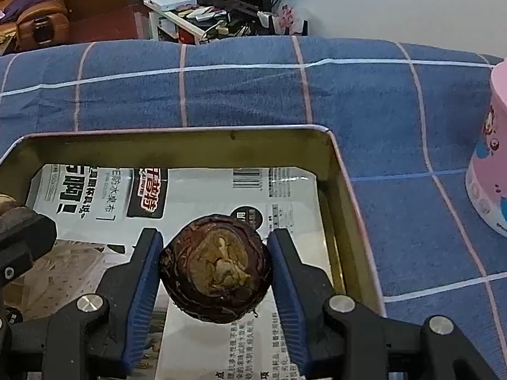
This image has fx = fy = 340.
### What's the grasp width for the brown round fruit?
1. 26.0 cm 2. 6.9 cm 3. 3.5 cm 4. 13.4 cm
3

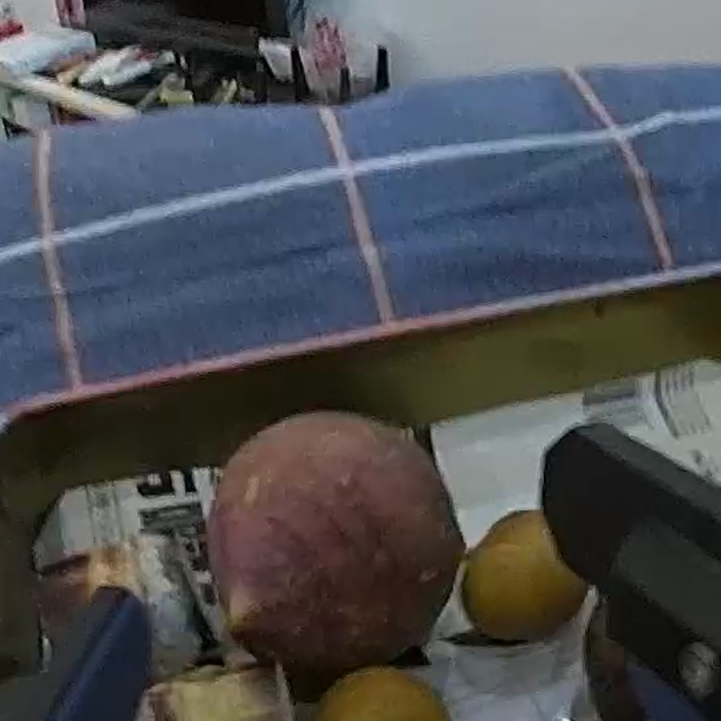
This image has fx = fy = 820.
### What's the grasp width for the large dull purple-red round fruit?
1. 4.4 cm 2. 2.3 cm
1

